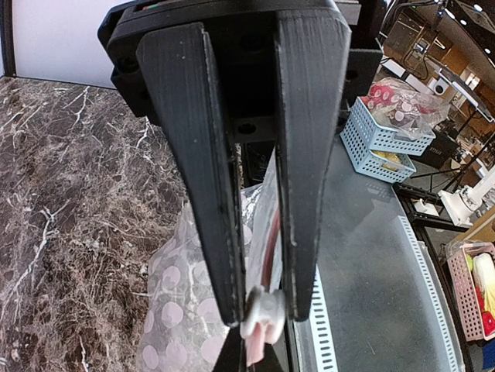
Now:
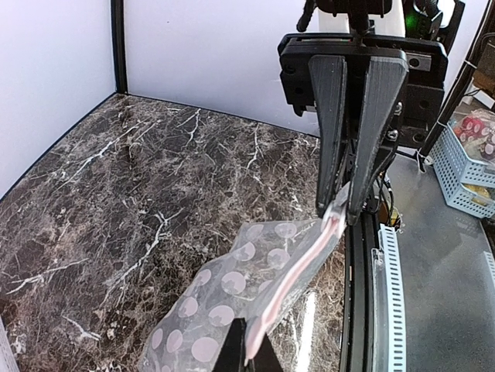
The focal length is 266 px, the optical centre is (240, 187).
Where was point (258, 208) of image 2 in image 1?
[150, 191]
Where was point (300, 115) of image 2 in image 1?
moved
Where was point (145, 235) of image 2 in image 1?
[32, 235]
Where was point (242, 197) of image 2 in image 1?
[132, 180]
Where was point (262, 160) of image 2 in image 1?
[153, 136]
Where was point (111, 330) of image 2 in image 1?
[15, 351]
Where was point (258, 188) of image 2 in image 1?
[149, 168]
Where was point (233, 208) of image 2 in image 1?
[122, 193]
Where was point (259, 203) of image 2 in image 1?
[150, 185]
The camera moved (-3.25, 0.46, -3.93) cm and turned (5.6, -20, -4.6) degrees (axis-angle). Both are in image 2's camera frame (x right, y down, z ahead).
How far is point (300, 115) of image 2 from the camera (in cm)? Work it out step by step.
In image 1: it moved, so can't triangulate
Depth by eye ≈ 18.5 cm
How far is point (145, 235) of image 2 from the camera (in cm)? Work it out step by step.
In image 1: (32, 235)
Lens distortion: too large to triangulate
Depth by eye ≈ 42.8 cm
